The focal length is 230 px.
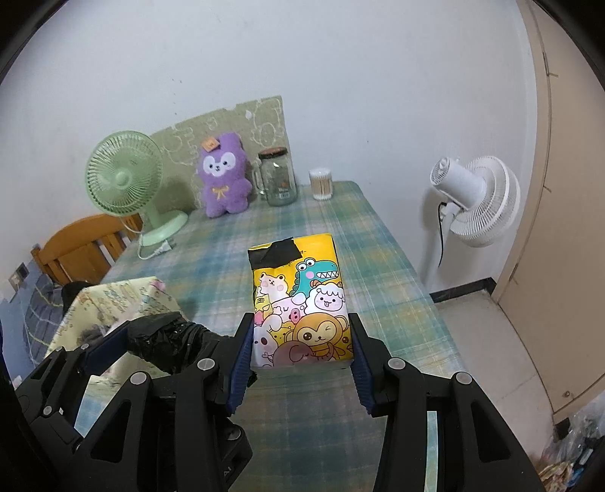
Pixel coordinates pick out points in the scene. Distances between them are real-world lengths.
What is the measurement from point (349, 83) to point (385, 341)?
24.58 inches

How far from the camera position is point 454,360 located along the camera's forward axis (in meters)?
0.21

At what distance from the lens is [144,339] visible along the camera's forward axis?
0.13 metres

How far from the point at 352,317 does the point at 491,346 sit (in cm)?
124.0

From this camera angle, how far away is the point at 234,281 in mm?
381

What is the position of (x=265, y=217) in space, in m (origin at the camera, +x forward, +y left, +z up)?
(0.545, 0.083, 0.104)

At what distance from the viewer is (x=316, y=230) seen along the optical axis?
46.0cm

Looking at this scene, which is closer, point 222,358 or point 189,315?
point 222,358

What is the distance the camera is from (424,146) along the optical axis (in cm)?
60.1

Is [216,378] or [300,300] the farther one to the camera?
[300,300]

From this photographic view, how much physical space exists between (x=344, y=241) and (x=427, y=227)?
552mm

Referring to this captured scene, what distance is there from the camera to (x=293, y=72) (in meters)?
0.47

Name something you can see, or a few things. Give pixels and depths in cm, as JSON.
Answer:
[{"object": "cartoon pack", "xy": [301, 303], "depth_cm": 11.1}, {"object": "table", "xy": [378, 235], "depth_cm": 41.8}]

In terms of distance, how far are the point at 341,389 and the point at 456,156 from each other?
0.80 meters

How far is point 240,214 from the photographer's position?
58.4cm

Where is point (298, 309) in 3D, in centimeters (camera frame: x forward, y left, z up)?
(11.0, 0.1, -2.3)

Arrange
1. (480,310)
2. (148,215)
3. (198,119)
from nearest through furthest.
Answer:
(198,119) → (148,215) → (480,310)

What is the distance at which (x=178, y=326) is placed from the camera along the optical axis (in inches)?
5.81
